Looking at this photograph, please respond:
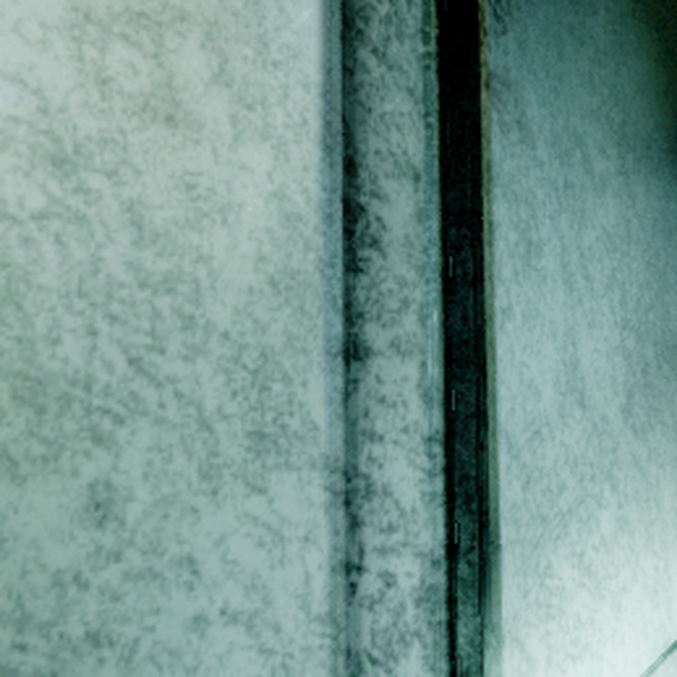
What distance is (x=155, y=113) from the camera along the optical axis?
954mm

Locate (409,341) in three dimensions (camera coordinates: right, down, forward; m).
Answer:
(0.09, -0.01, 1.18)

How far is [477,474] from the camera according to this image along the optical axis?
4.23 feet

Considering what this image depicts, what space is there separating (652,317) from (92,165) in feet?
4.20

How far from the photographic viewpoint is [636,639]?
1.77 m

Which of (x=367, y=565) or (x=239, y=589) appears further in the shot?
(x=367, y=565)

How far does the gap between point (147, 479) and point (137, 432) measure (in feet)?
0.18

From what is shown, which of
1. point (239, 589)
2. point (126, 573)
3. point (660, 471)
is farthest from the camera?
point (660, 471)

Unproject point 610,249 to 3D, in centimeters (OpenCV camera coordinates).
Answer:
(50, -18, 163)

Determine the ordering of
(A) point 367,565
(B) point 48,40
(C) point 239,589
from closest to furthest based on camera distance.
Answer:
(B) point 48,40
(C) point 239,589
(A) point 367,565

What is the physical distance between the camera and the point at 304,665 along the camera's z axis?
1145 mm

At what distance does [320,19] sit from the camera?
3.47 feet

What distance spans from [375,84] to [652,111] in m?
0.92

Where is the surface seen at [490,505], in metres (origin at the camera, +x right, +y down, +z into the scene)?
(0.21, 0.22, 1.31)

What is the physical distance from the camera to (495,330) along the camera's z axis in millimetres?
1297

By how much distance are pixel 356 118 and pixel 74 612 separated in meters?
0.68

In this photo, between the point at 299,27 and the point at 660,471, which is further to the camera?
the point at 660,471

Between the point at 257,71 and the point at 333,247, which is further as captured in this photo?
the point at 333,247

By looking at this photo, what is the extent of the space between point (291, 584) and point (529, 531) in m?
0.45

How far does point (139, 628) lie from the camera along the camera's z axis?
1.02 meters

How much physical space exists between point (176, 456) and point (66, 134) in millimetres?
399

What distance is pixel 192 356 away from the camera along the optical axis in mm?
1016

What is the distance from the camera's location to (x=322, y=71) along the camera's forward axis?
107cm
